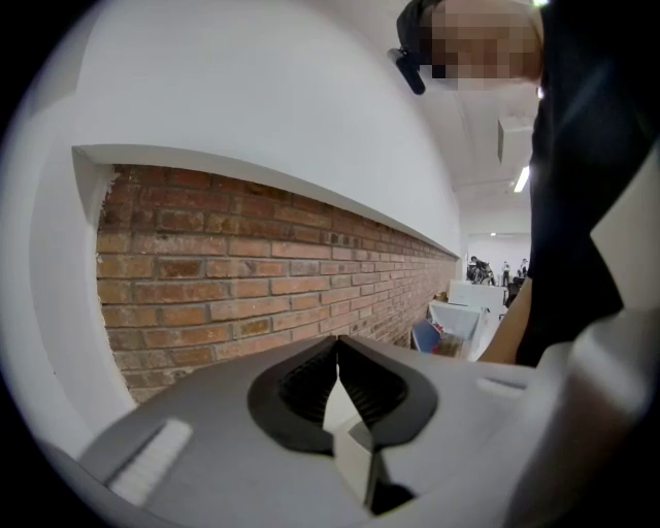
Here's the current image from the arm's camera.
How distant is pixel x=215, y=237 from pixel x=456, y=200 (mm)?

approx 4101 millimetres

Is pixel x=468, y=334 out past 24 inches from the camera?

Yes.

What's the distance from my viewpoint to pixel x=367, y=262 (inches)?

Maybe 30.4 inches.

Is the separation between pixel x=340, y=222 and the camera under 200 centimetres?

Yes.

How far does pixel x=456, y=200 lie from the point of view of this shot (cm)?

Roughly 275.1 centimetres from the viewpoint.

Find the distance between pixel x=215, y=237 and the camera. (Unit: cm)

Its depth is about 34.6 centimetres.

